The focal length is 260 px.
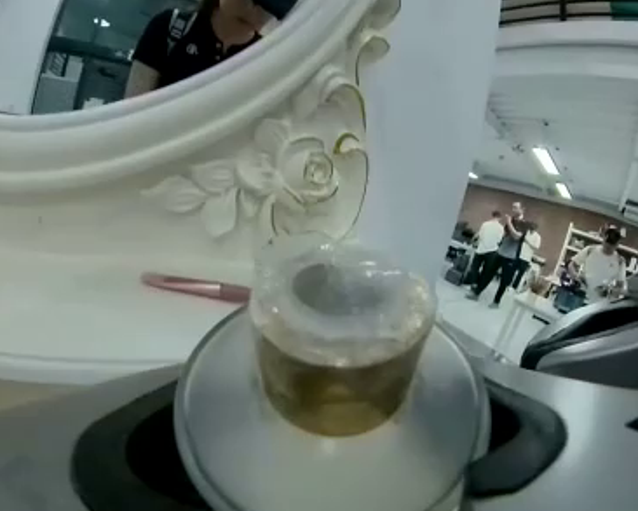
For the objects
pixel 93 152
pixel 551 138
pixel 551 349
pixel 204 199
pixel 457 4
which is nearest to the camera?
pixel 551 349

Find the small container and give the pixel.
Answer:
[339, 356]

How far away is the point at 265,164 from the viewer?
8.68 inches

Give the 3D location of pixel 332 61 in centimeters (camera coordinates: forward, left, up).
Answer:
(21.1, -1.2, 18.3)

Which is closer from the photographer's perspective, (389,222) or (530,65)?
(389,222)

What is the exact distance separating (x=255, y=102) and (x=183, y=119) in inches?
2.24

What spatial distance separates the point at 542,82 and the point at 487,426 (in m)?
3.042

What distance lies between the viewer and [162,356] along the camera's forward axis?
0.115 m

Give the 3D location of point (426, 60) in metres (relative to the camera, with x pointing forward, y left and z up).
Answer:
(0.319, -0.163, 0.294)

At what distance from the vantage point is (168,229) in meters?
0.195

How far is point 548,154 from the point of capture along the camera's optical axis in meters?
3.189

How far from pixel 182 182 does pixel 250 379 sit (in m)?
0.167

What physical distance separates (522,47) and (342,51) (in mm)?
2861

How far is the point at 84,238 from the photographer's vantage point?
15.7cm

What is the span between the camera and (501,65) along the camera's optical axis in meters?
1.829

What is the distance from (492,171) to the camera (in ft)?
14.584

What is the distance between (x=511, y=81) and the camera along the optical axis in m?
1.925

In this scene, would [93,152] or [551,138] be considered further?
[551,138]
